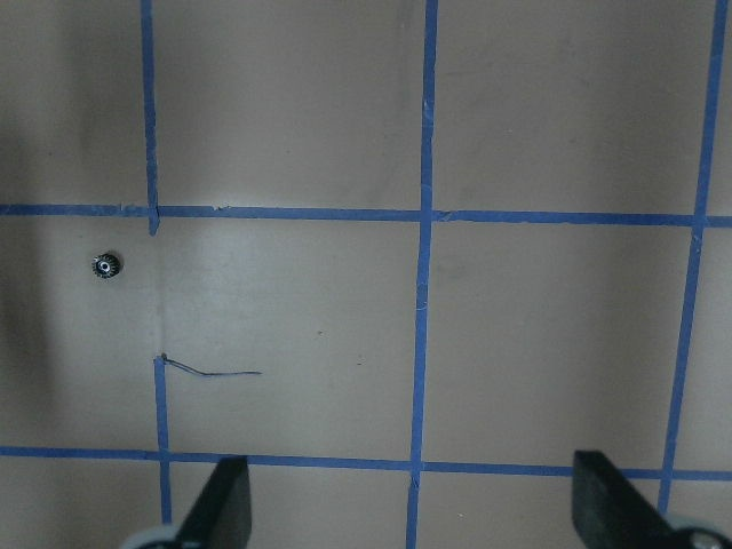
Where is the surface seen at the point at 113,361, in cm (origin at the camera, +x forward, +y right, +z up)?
(50.3, -24.7, -8.7)

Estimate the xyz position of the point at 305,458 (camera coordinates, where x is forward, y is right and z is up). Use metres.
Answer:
(0.514, -0.065, -0.182)

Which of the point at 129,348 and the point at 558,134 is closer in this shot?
the point at 558,134

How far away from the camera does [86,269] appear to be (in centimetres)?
48.9

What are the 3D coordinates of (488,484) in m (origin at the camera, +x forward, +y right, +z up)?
(0.511, 0.112, -0.207)

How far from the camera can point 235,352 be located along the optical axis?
19.61 inches

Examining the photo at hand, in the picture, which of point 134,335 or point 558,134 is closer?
point 558,134

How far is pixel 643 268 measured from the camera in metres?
0.471

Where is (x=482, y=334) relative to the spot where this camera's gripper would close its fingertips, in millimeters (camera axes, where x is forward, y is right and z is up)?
(327, 90, 1)

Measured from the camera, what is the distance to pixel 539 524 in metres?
0.516

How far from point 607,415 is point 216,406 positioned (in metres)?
0.371

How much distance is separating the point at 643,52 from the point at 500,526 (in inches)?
17.83

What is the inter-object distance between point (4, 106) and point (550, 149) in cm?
48.4

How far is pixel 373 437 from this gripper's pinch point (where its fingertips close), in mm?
362

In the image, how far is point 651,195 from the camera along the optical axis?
460 mm

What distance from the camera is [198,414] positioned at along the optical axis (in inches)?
20.06

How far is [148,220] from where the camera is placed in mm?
480

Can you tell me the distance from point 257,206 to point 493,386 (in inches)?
10.74

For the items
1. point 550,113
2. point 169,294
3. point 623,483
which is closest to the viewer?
point 623,483

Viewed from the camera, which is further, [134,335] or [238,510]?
[134,335]

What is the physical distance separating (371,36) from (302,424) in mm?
358

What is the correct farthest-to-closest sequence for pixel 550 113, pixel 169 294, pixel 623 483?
pixel 169 294 → pixel 550 113 → pixel 623 483

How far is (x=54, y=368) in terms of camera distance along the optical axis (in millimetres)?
507

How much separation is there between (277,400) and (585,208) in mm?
333

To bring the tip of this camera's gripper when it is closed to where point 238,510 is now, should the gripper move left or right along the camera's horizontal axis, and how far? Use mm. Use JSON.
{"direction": "left", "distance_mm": 45}

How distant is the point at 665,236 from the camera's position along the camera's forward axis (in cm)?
46.6

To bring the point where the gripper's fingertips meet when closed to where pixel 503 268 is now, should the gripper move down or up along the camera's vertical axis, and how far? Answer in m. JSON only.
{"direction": "up", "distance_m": 0.062}
